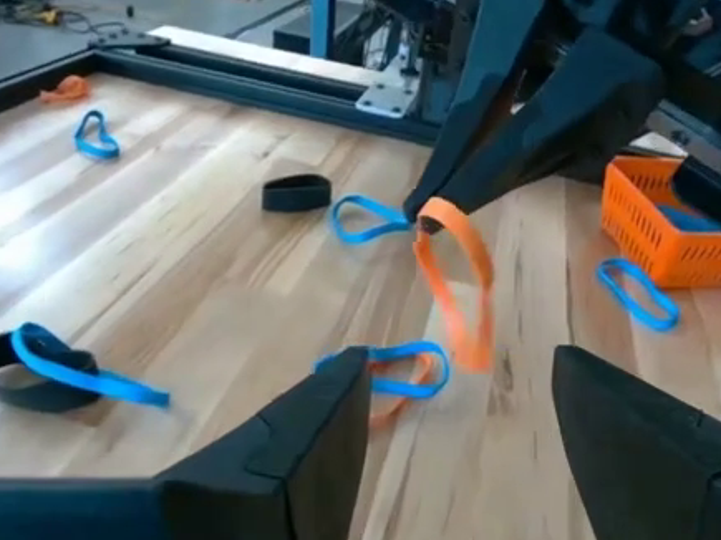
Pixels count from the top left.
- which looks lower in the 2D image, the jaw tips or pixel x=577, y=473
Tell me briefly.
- In the 2D image, pixel x=577, y=473 appears lower than the jaw tips.
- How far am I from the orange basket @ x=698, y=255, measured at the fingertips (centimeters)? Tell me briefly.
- The orange basket @ x=698, y=255 sits 32 cm from the gripper's fingertips.
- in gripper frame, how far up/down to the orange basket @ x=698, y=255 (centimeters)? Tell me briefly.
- It's 6 cm down.
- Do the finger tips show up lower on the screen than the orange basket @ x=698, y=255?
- Yes.
